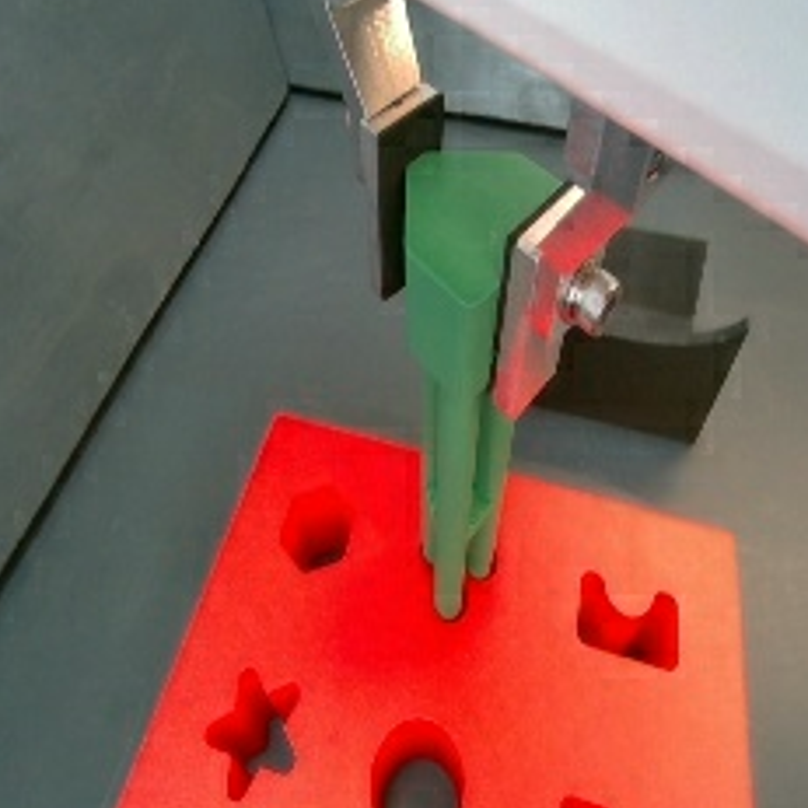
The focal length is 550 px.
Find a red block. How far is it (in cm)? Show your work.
Position in the image: (589, 711)
Opposite edges: (183, 645), (739, 645)
Size in pixels = 739 − 183 = 556 px
Physical size ≈ 23.3 cm
Distance = focal length × physical size / size in pixels = 550 × 23.3 / 556 = 23.0 cm
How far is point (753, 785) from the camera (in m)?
0.244
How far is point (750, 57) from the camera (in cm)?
6.3
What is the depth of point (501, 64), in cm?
47.4
